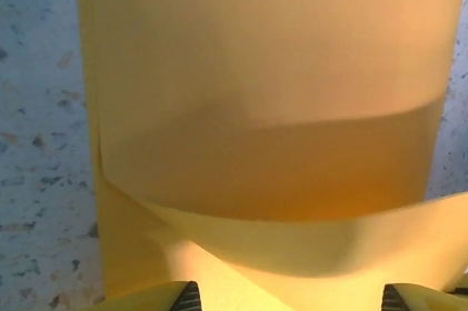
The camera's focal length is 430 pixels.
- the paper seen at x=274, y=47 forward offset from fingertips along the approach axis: 24 millimetres
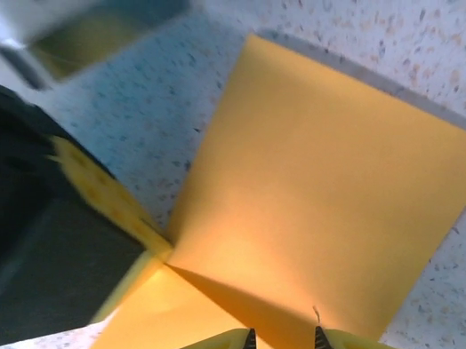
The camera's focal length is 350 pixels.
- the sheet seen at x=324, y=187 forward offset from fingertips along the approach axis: 55 millimetres
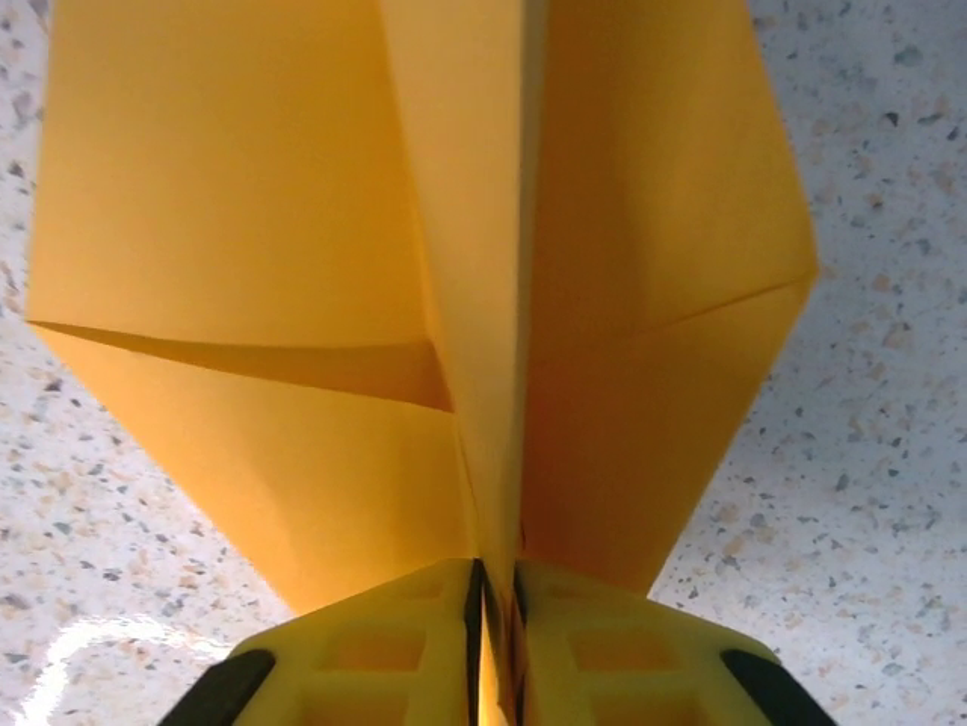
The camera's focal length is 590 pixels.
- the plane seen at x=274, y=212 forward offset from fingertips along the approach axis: 13 millimetres
